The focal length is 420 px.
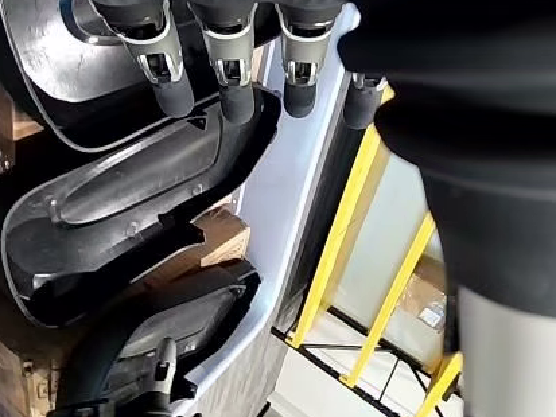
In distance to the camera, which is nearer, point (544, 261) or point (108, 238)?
point (544, 261)

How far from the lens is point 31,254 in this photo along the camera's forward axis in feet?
1.049

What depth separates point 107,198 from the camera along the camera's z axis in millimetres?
366

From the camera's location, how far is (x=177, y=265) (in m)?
0.443

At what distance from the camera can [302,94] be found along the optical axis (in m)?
0.176

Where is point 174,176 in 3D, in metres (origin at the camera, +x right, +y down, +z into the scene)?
(-0.105, -0.032, 0.420)

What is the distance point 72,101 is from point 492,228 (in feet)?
1.019

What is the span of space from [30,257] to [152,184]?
12.5 centimetres

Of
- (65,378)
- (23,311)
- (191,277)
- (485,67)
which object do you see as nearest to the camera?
(485,67)

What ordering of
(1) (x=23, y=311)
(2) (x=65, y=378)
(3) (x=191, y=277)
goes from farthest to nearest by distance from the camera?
(3) (x=191, y=277) → (2) (x=65, y=378) → (1) (x=23, y=311)

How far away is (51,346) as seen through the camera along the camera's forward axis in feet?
1.129

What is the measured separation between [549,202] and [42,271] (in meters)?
0.358

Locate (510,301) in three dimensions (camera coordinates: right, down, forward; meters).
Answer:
(0.033, 0.013, 0.062)

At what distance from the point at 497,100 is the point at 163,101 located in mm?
137

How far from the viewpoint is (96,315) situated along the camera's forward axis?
362mm

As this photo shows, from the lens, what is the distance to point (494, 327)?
0.066 metres

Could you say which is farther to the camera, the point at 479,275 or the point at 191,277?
the point at 191,277

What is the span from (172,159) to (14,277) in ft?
0.552

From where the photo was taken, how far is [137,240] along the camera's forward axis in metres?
0.414

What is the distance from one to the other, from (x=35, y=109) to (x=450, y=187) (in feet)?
0.863

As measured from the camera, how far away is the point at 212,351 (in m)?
0.553

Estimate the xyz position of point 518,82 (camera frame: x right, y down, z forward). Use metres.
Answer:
(0.028, -0.015, 0.050)

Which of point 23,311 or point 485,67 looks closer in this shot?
point 485,67
